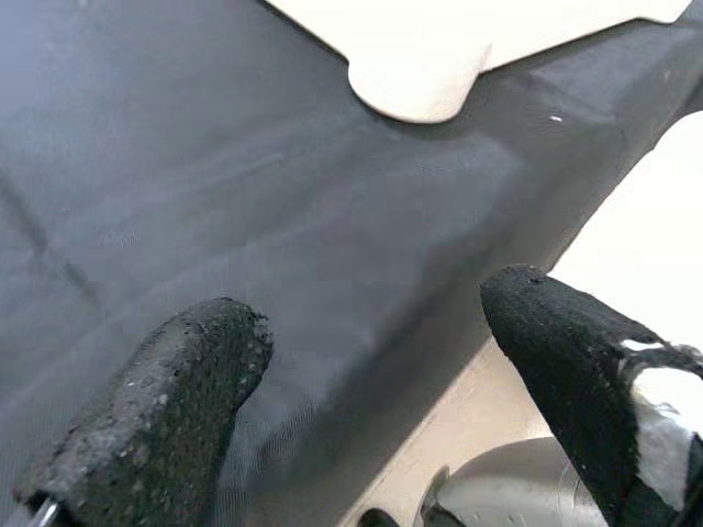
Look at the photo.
Question: Tell me the distance from the camera to the point at (410, 200). Round it.
Answer: 0.19 m

Question: Which is at less depth: the point at (311, 134) or the point at (565, 292)?
Answer: the point at (565, 292)

Question: What's nearer the camera in this picture, the point at (584, 367) or the point at (98, 339)?
Answer: the point at (584, 367)

Question: Estimate the distance that separates the point at (46, 395) and the point at (584, 367). Round it.
Answer: 0.12 m

Question: How much distance separates the camera from the point at (46, 395)? Round it.
Answer: 0.11 m

Question: Is the separation between the point at (261, 426) and the camera under 0.2 m?
Answer: yes

Question: How far apart, point to point, are the point at (261, 426) and the point at (565, 292)? Round it.
Answer: 0.07 m

Question: The point at (311, 134) is how far from the point at (98, 339)? Round it.
Answer: 0.13 m

